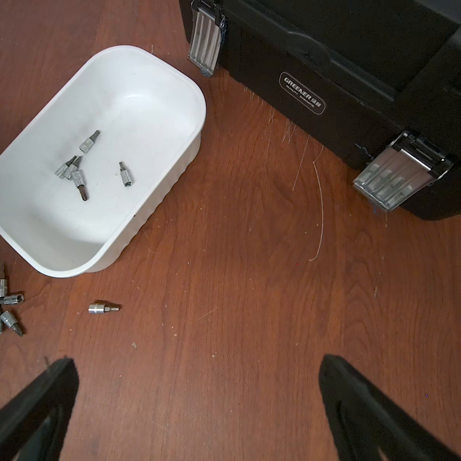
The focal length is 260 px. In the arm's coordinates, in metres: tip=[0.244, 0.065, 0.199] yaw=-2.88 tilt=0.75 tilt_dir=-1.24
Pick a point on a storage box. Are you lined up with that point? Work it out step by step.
Storage box: pixel (130, 99)
Where the gripper would land if lowered straight down: (214, 331)
Offset right in the image: about -0.114 m
Offset up in the image: about 0.281 m
Image right, in the arm's axes = (cos(yaw), sin(yaw)) = (cos(-2.88), sin(-2.88)) = (-0.966, -0.259)
Image up, in the arm's axes = (-sin(yaw), cos(yaw)) = (0.259, -0.966)
Move = offset right * image right + offset up * image up = -0.114 * (-0.966, -0.259) + 0.281 * (0.259, -0.966) = (0.183, -0.242) m
New position = tip + move = (0.244, 0.065) + (0.183, -0.242) = (0.427, -0.177) m
Distance to move = sqrt(0.183^2 + (-0.242)^2) = 0.303 m
Lined up (within 0.02 m)? 0.303 >= 0.02, so no
